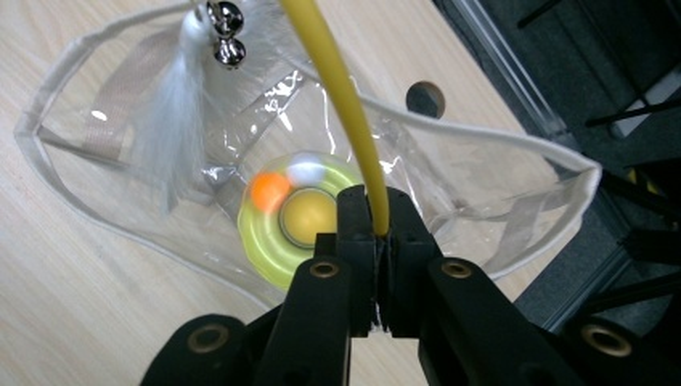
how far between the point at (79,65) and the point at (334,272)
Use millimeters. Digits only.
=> 243
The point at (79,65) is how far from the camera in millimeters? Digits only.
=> 221
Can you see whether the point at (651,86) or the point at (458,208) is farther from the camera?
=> point at (651,86)
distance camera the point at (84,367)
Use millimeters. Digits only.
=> 314
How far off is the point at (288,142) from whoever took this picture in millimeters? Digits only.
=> 363
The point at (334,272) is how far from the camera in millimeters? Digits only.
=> 72
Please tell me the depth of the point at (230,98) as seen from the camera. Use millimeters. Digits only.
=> 349
